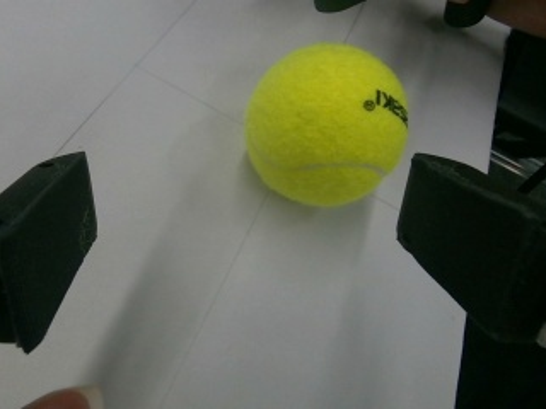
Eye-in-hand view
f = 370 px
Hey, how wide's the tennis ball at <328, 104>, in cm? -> 6.1
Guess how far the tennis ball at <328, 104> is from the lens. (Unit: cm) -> 12.8
